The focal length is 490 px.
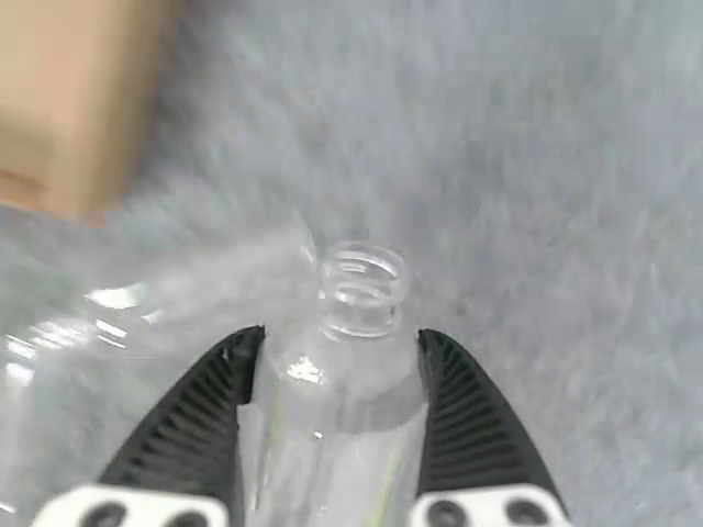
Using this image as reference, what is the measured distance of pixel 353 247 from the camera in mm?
231

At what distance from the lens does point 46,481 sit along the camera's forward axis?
23.0 centimetres

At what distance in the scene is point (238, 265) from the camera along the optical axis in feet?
0.740

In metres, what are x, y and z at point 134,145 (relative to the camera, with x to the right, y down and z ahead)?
(-0.095, -0.050, 0.208)

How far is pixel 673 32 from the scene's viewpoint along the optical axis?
23.5 centimetres

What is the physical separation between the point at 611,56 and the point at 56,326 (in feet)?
0.919

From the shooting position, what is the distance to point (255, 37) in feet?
0.679

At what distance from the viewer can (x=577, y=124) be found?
0.236 m

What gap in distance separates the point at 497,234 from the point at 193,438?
18.5cm

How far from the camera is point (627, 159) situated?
24.4 centimetres

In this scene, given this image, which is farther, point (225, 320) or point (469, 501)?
point (225, 320)

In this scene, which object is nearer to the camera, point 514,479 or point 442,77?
point 514,479

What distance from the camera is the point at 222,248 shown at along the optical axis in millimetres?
223

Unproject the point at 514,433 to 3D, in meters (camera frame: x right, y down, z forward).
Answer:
(0.028, 0.031, 0.092)

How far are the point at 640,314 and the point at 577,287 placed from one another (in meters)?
0.041

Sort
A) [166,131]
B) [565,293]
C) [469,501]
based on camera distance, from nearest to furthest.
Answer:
[469,501], [166,131], [565,293]

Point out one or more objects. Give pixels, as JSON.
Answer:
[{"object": "bottle", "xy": [359, 288]}]

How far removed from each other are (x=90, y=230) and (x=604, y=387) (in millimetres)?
266
